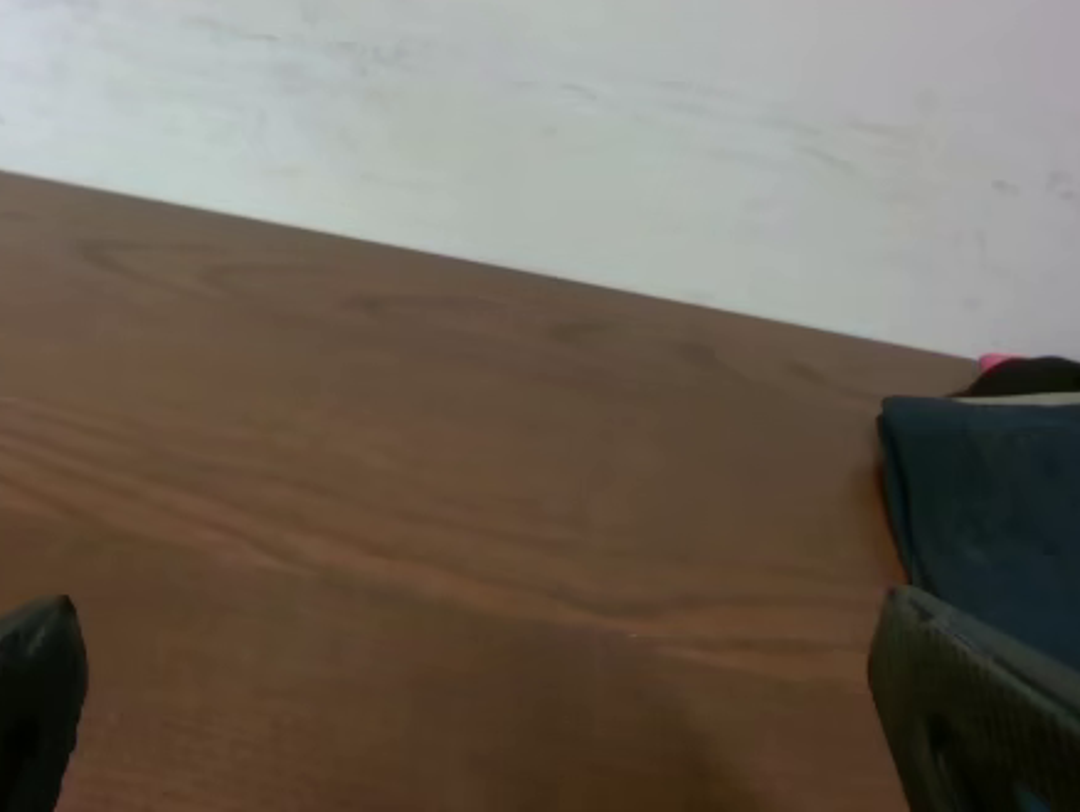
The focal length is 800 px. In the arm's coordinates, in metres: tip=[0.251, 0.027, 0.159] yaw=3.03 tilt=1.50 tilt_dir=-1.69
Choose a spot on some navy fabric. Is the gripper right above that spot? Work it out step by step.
Navy fabric: pixel (1078, 512)
Going straight down, the gripper lands: below the picture
Offset right in the picture ≈ 0.329 m
Offset up in the picture ≈ 0.256 m
Picture right, in the arm's axes = (cos(yaw), sin(yaw)) = (cos(3.03), sin(3.03)) = (-0.994, 0.111)
Picture up, in the arm's axes = (-sin(yaw), cos(yaw)) = (-0.111, -0.994)
Move = offset right × picture right + offset up × picture up = 0.329 × (-0.994, 0.111) + 0.256 × (-0.111, -0.994) = (-0.355, -0.218) m
New position = tip + move = (0.251, 0.027) + (-0.355, -0.218) = (-0.104, -0.191) m
Length of the move = √((-0.355)² + (-0.218)²) = 0.417 m
Lined up (within 0.02 m)? 0.417 ≥ 0.02, so no
